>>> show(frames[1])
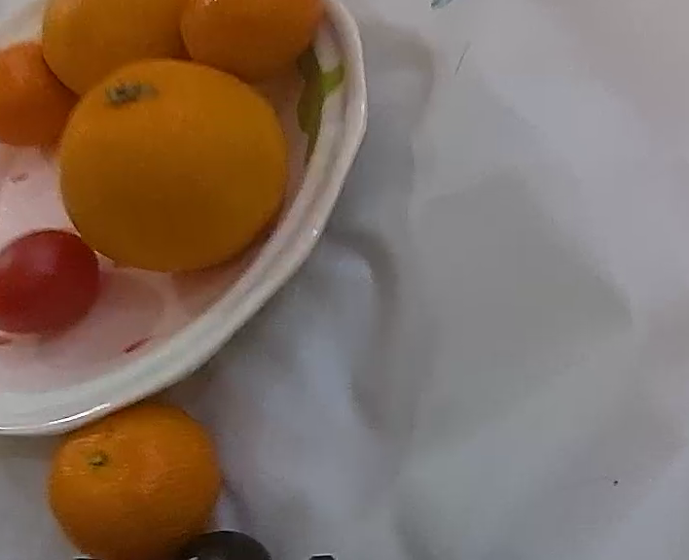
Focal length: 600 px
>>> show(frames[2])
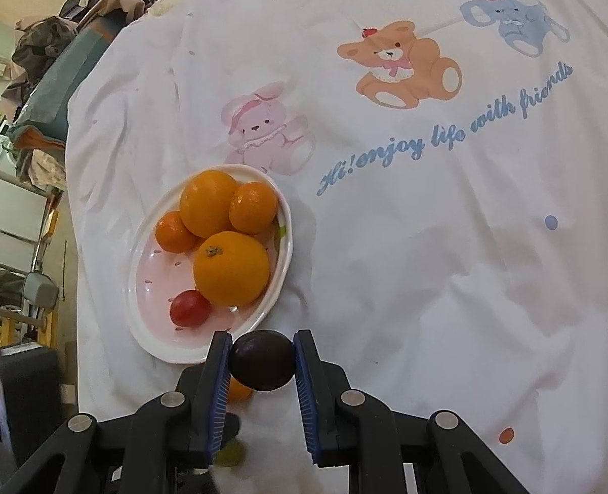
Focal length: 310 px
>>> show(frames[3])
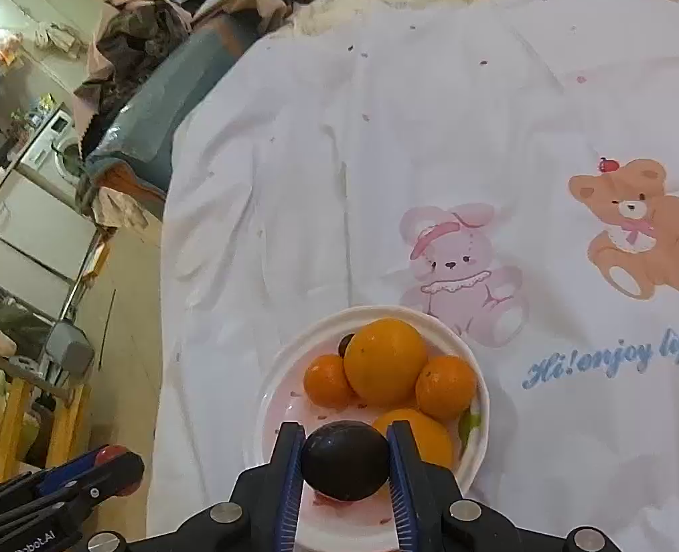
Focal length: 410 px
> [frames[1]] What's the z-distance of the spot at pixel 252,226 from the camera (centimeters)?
15.1
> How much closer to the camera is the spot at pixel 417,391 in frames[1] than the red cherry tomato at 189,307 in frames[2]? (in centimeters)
11.5
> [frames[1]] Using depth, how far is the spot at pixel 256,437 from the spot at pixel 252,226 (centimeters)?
5.4
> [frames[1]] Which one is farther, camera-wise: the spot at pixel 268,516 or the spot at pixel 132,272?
spot at pixel 132,272
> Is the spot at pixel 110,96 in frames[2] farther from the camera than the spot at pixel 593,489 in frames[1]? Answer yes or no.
yes
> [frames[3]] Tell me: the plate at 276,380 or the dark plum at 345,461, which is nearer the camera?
dark plum
